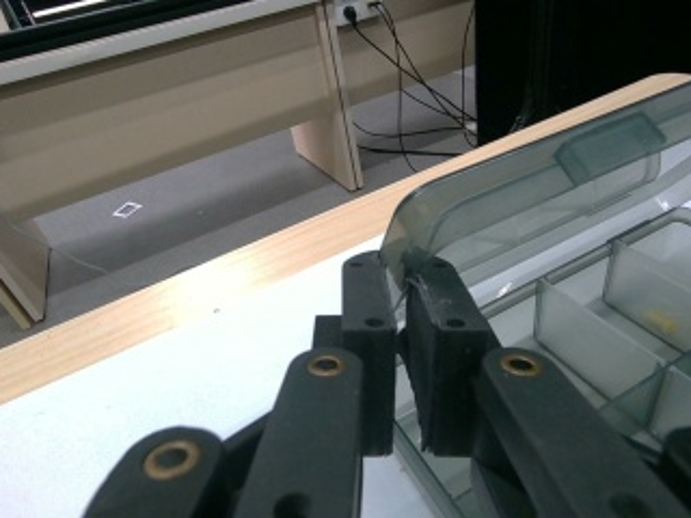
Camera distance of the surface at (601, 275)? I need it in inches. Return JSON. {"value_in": 9.3}
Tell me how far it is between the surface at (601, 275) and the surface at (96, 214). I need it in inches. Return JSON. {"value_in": 88.2}
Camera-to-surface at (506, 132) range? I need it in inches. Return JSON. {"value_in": 59.6}
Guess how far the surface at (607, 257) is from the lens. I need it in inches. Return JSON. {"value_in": 9.1}
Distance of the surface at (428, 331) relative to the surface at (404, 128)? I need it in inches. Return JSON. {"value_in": 88.1}
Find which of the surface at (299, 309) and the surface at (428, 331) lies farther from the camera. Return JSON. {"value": "surface at (299, 309)"}
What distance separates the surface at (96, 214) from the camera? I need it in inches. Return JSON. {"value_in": 82.4}
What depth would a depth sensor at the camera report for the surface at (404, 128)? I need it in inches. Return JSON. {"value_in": 87.0}
